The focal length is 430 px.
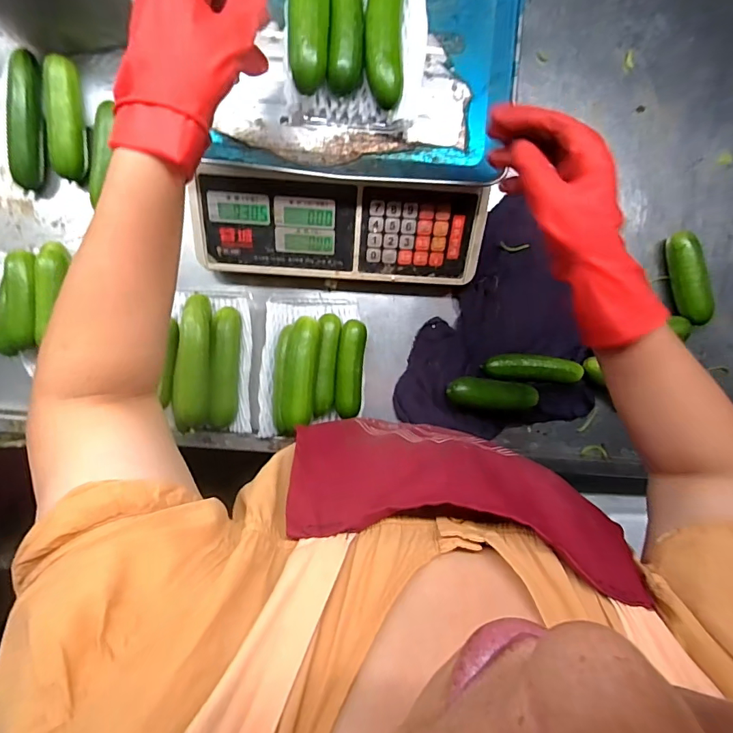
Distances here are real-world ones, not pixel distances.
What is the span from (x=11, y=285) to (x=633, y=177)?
0.731 m

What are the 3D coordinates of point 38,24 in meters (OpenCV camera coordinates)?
(-0.323, -0.337, 0.423)

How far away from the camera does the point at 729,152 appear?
536 mm

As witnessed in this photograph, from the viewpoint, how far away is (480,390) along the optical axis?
47.5 cm

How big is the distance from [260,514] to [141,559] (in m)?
0.064

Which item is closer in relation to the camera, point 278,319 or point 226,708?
point 226,708

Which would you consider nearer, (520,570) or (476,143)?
(520,570)

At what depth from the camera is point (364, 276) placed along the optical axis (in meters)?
0.499

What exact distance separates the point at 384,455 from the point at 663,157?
0.526m

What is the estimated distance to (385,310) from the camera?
0.538 meters

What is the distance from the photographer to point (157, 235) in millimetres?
284

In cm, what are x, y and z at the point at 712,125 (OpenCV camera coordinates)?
(43.4, -30.1, 53.8)

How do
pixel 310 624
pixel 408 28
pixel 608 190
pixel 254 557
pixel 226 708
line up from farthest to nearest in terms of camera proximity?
pixel 408 28 > pixel 608 190 > pixel 254 557 > pixel 310 624 > pixel 226 708

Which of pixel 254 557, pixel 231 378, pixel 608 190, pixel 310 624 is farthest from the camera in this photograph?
pixel 231 378

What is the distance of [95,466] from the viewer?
0.258 m

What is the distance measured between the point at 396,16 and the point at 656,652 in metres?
0.491

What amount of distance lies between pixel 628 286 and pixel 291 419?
0.329m

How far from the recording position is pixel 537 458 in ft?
1.817

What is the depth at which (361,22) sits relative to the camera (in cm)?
37.8

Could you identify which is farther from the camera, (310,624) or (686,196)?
(686,196)

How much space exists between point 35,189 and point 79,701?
555 mm

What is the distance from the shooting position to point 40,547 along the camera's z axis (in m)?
0.209

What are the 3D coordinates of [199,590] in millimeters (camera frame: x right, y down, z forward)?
(-79, 105, 202)
